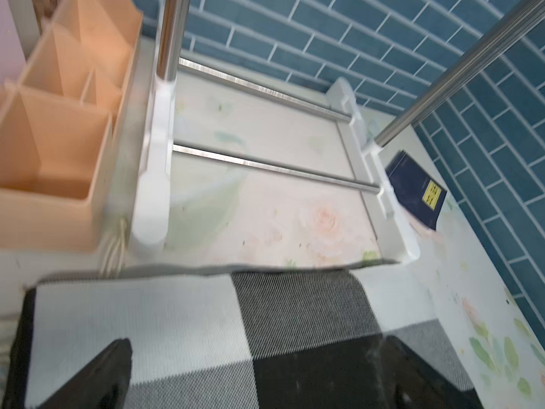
lateral correction for the plaid cloth seen at <245, 339> ... 0.8 cm to the left
fingertip approach distance the plaid cloth seen at <245, 339> ... 9.9 cm
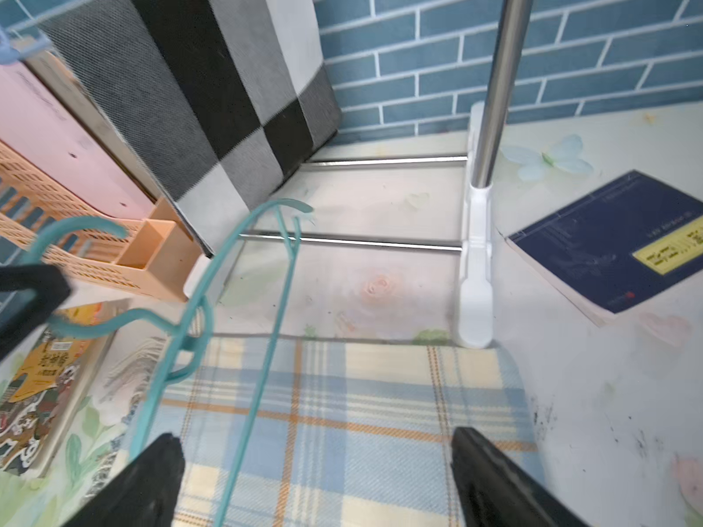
lateral correction for the plaid cloth seen at <362, 410> ... 5.3 cm to the right
fingertip approach distance the plaid cloth seen at <362, 410> ... 15.2 cm
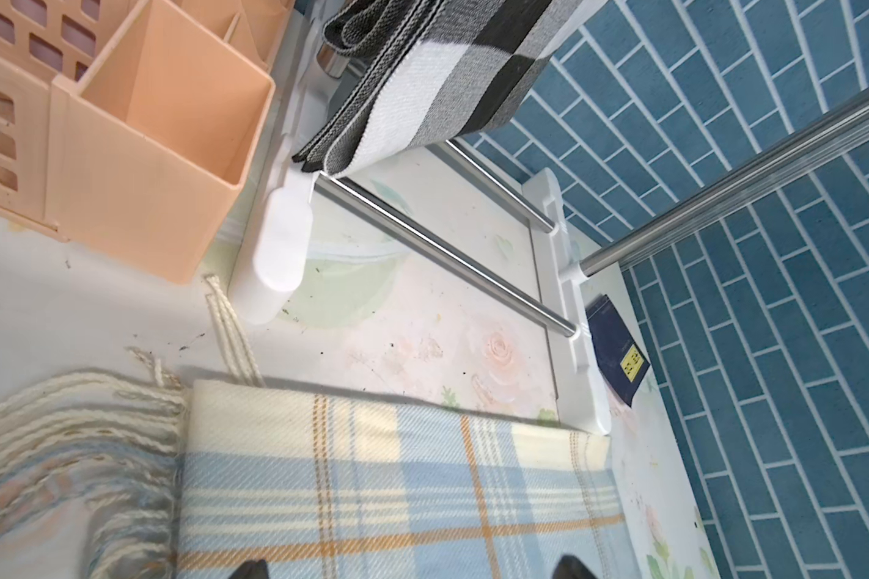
lateral correction for the plaid cloth seen at <412, 515> ... 0.2 cm to the right
fingertip approach distance the plaid cloth seen at <412, 515> ... 12.7 cm
